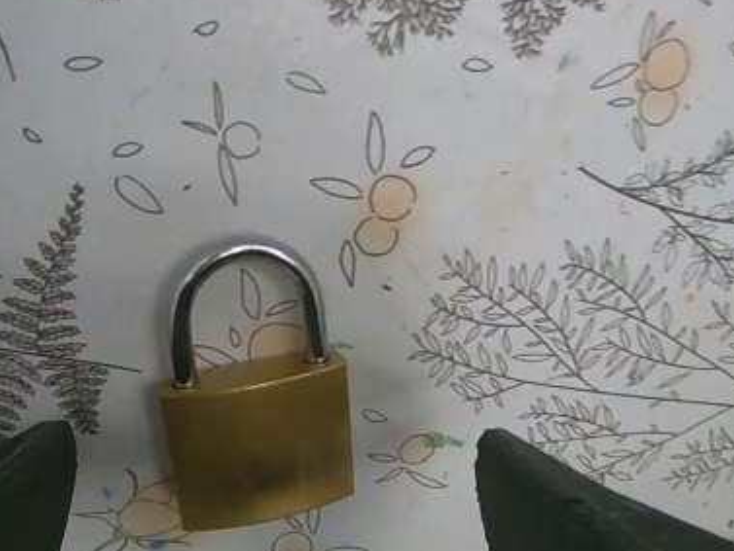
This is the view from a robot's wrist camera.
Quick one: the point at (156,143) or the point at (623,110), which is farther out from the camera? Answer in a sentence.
The point at (623,110), it's more distant.
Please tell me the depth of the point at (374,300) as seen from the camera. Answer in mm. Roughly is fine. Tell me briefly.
Looks like 157 millimetres.
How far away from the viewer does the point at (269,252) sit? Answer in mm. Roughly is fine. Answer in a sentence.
The depth is 145 millimetres.
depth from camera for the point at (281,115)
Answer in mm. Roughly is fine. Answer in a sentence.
It's roughly 139 millimetres from the lens.
